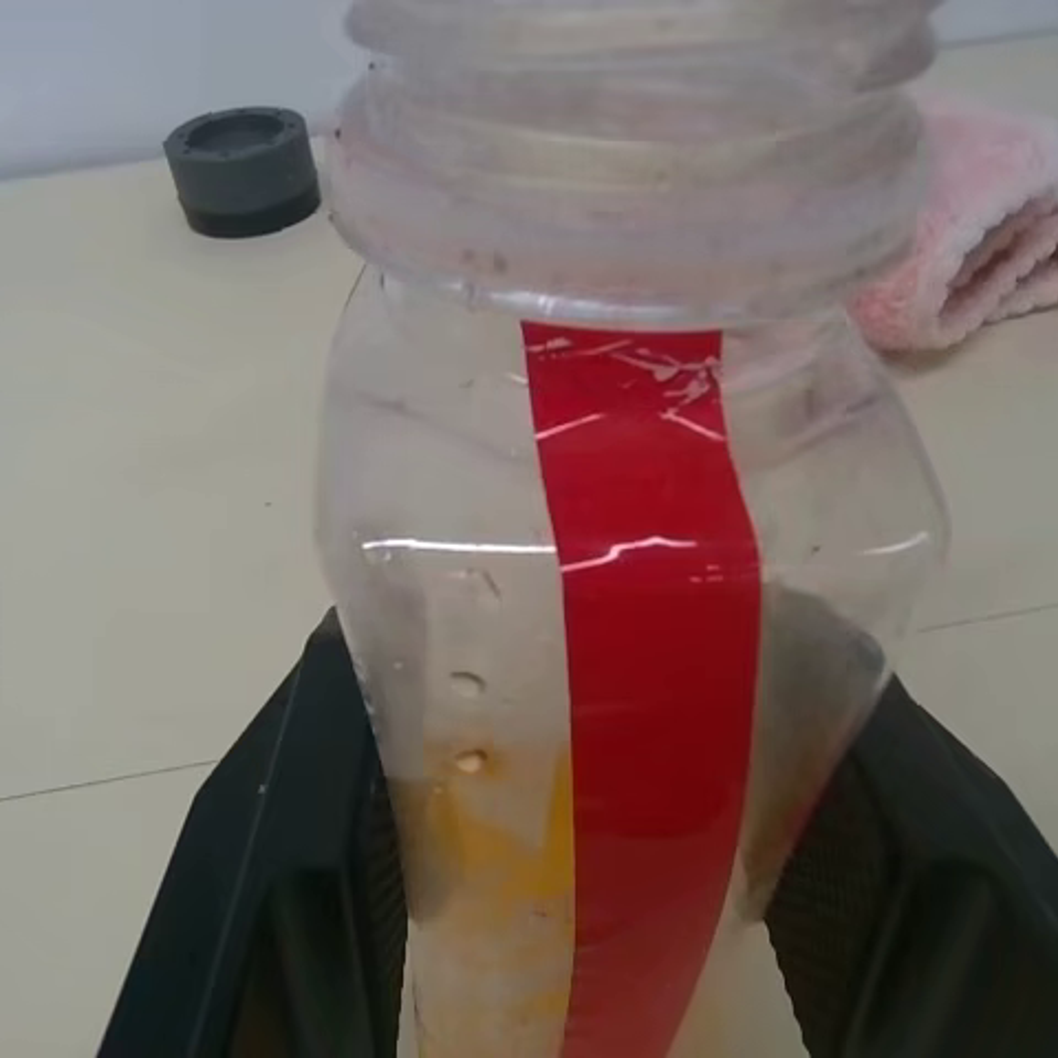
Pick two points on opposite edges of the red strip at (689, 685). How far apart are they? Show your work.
True span ≈ 1.2 cm
Edges: (571, 692), (754, 682)
Span in the image = sqrt((754 - 571)^2 + (692 - 682)^2) = 183 px
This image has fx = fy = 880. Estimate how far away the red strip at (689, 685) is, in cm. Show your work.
Distance from the camera = focal length * true span / span in the image = 880 * 1.2 / 183 = 5.8 cm
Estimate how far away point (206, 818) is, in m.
0.063
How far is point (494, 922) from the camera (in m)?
0.070
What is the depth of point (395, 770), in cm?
6.6
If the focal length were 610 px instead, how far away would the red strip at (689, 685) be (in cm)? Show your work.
Distance from the camera = focal length * true span / span in the image = 610 * 1.2 / 183 = 4.0 cm
